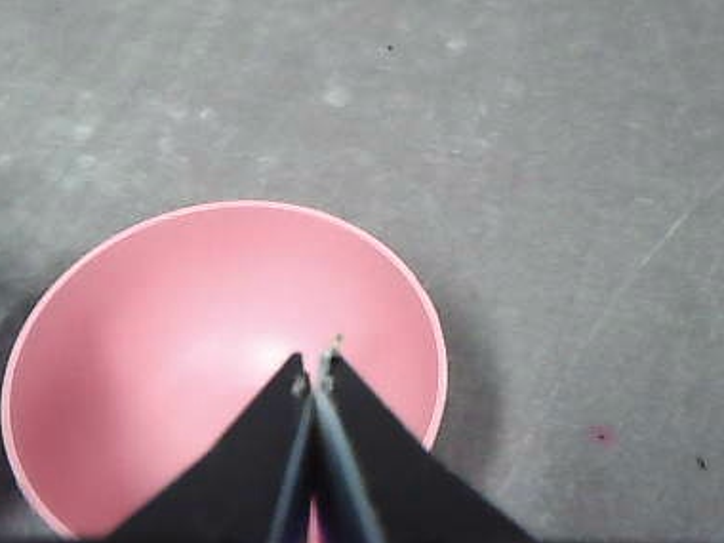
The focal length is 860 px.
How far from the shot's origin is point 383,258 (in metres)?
0.325

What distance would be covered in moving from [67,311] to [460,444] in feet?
0.538

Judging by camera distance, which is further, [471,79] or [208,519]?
[471,79]

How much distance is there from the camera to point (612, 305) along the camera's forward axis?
1.317ft

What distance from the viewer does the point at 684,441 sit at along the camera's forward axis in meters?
0.359

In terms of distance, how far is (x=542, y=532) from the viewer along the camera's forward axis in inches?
13.18

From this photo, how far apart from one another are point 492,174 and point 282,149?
0.374ft

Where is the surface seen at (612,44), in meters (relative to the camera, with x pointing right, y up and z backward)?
(0.153, 0.139, -0.528)

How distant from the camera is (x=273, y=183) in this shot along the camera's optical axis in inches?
17.72

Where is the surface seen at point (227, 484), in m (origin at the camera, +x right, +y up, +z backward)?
(-0.014, -0.022, -0.090)

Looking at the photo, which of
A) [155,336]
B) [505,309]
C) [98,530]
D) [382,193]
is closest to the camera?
[98,530]

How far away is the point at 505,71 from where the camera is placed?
20.13 inches

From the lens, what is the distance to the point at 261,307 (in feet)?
1.188

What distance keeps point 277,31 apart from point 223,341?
0.834 ft

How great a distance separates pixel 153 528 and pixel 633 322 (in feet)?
1.128

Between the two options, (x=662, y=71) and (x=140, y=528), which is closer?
(x=140, y=528)

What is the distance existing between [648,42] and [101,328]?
0.377 m

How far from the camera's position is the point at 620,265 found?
416mm

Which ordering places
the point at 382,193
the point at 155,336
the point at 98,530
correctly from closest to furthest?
the point at 98,530
the point at 155,336
the point at 382,193

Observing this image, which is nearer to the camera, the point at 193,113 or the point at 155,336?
the point at 155,336

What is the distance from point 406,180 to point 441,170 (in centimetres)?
2.0

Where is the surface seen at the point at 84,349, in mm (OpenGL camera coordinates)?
(-106, -30, -326)

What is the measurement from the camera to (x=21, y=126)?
18.75 inches
